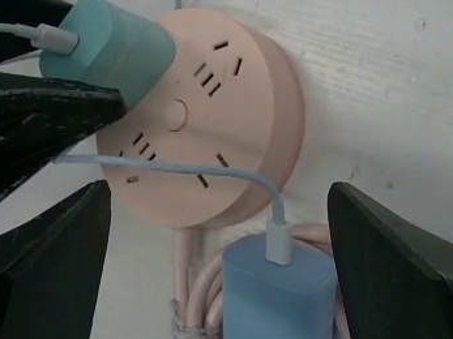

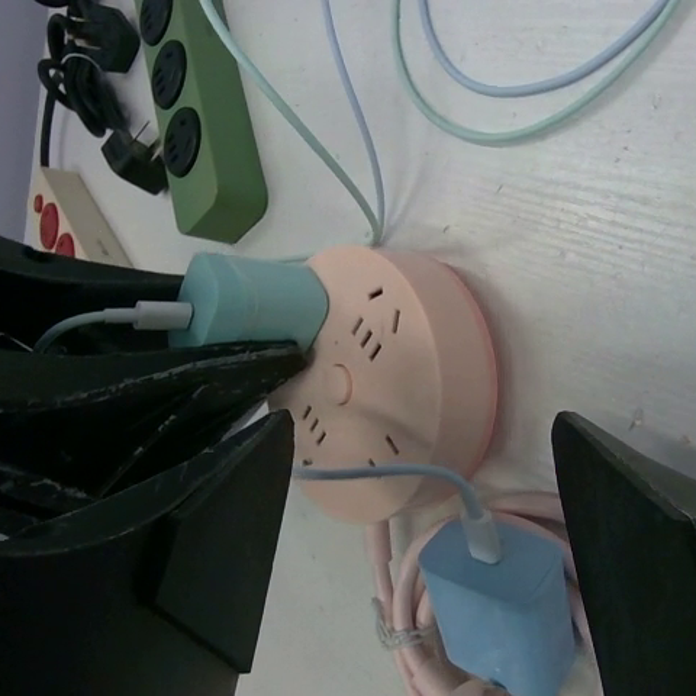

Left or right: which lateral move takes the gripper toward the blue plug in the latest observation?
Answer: Right
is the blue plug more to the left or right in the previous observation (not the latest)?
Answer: Left
